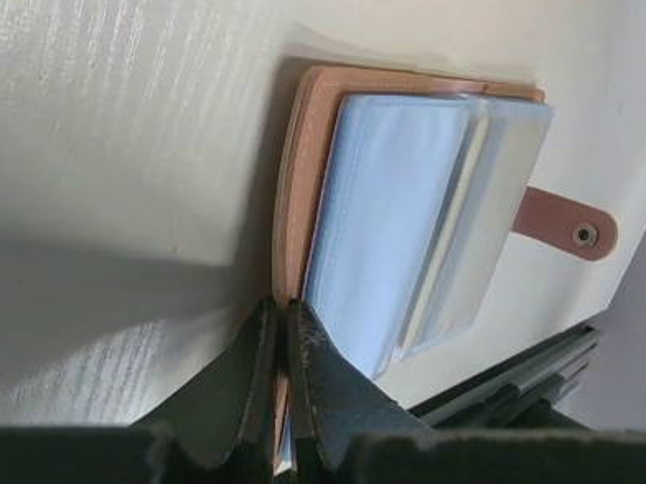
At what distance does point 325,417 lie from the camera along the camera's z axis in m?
0.081

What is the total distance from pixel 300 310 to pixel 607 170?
0.354m

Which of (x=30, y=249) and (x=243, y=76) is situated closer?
(x=30, y=249)

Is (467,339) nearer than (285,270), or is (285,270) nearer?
(285,270)

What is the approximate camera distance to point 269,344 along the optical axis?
11.3 centimetres

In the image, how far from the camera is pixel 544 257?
1.216 ft

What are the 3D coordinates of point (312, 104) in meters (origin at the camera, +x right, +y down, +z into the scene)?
(-0.002, -0.028, 0.133)

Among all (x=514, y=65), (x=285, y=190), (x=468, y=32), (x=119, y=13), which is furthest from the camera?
(x=514, y=65)

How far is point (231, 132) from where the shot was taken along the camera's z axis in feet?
0.415

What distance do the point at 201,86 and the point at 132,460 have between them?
92 millimetres

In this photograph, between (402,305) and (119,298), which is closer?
(119,298)

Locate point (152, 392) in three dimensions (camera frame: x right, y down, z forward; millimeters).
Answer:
(-38, 33, 141)

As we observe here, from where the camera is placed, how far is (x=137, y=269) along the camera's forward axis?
0.398 ft

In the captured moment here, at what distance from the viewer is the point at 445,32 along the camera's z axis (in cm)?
17.9

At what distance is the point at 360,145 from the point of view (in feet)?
0.483

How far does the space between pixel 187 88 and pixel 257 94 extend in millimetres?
19

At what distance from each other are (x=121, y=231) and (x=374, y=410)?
0.057 meters

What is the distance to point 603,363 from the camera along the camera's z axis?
783 millimetres

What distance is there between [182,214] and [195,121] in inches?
0.75

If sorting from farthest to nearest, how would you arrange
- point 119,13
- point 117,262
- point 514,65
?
1. point 514,65
2. point 117,262
3. point 119,13

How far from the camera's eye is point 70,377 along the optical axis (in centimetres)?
11.9

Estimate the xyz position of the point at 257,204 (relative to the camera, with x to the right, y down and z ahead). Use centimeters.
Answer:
(-1.5, -0.8, 14.4)
